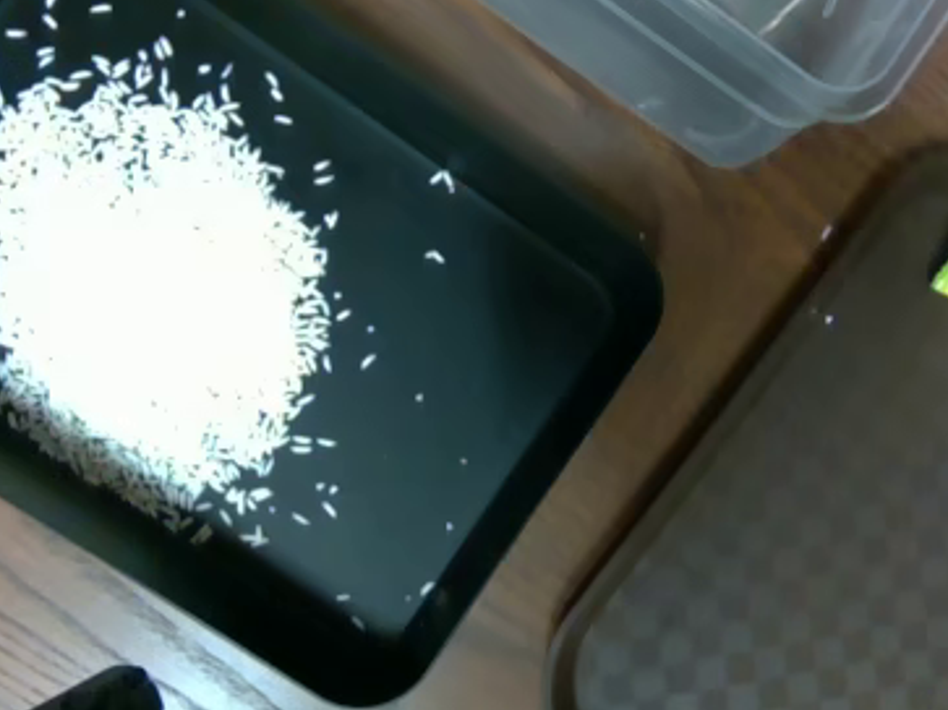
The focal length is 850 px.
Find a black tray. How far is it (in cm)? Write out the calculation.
Position in the image: (502, 332)
Edge pixels: (10, 499), (326, 25)
Apparent size = sqrt((326 - 10)^2 + (499 - 25)^2) = 570 px
Actual size: about 20.4 cm
Depth = focal length * actual size / apparent size = 850 * 20.4 / 570 = 30.4 cm
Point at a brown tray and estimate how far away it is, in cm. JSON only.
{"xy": [873, 546], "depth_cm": 34.0}
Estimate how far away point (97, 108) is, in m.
0.305
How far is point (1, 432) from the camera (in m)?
0.298
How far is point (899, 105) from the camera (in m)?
0.355
